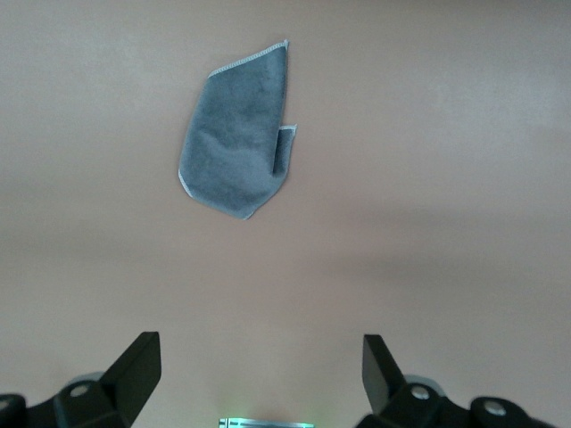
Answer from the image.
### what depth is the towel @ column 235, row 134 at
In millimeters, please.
Roughly 552 millimeters from the viewpoint.

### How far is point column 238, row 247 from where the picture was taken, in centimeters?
The depth is 60.6 centimeters.

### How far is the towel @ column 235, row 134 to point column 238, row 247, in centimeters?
19.4 centimeters or so.

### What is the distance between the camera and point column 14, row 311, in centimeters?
It's 63.1 centimeters away.

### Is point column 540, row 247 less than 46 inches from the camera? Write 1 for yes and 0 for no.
1

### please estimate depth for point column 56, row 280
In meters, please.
Point column 56, row 280 sits about 0.617 meters away.

